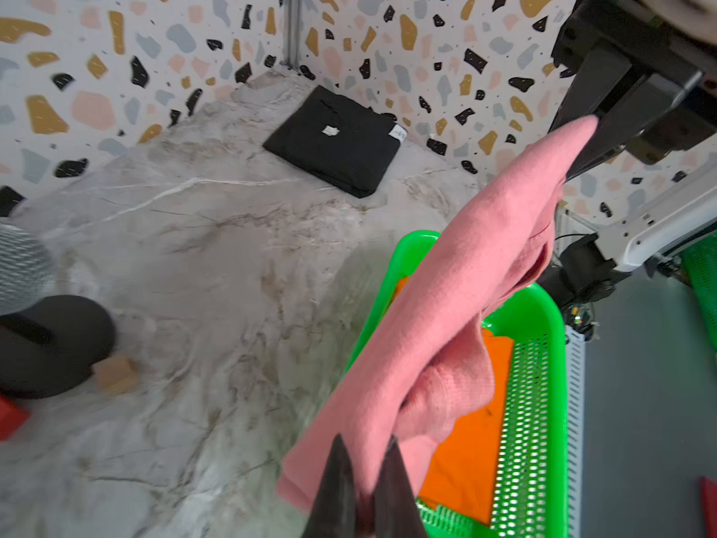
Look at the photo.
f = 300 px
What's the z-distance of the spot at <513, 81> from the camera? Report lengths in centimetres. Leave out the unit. 63.0
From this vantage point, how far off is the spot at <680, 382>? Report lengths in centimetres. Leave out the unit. 54.1
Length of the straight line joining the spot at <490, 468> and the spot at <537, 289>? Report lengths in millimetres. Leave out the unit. 245
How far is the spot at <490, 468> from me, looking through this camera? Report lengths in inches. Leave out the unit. 14.5
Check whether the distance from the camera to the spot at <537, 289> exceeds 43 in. no
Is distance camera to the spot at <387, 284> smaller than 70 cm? yes
